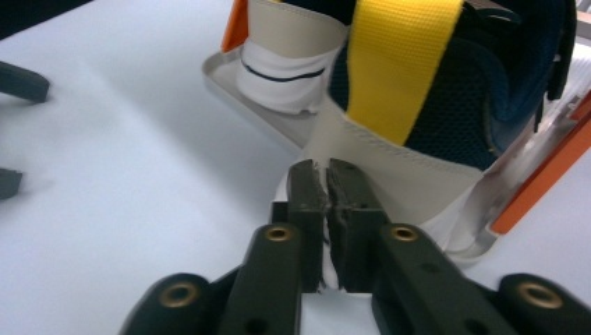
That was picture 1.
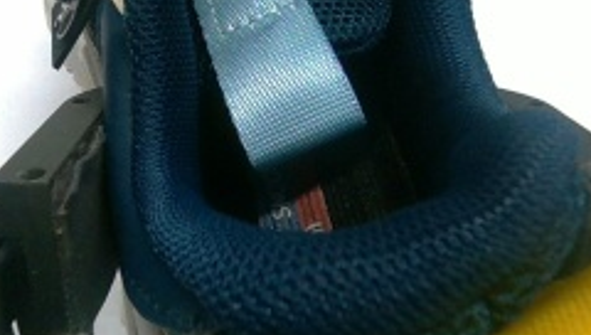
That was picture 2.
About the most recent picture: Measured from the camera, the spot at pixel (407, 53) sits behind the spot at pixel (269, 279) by 0.026 m.
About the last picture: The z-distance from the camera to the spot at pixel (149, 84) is 0.073 m.
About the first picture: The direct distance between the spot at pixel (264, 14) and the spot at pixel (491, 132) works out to 0.141 m.
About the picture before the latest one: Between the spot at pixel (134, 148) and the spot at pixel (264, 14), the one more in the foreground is the spot at pixel (264, 14).
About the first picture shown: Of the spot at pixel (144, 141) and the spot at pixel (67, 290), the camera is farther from the spot at pixel (144, 141).
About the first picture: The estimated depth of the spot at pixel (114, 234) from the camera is 0.176 m.
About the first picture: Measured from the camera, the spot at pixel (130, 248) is 0.171 m away.
